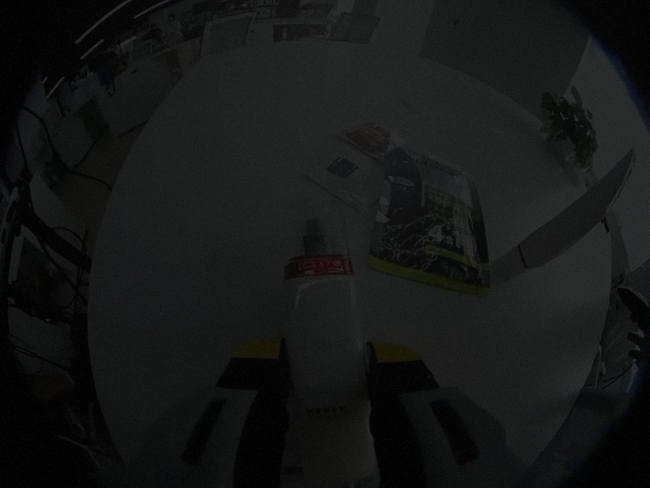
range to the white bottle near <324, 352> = 89 millimeters
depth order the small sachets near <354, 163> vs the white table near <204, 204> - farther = The small sachets
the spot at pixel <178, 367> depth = 103 millimeters
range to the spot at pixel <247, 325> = 125 millimeters
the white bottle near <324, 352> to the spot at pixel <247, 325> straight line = 62 millimeters
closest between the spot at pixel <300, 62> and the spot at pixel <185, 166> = The spot at pixel <185, 166>
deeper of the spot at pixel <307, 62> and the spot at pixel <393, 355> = The spot at pixel <307, 62>
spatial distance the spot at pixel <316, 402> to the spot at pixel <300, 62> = 550 millimeters
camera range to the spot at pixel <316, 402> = 80 millimeters
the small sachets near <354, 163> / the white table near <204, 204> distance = 144 millimeters
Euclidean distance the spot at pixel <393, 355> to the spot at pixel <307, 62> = 531 millimeters
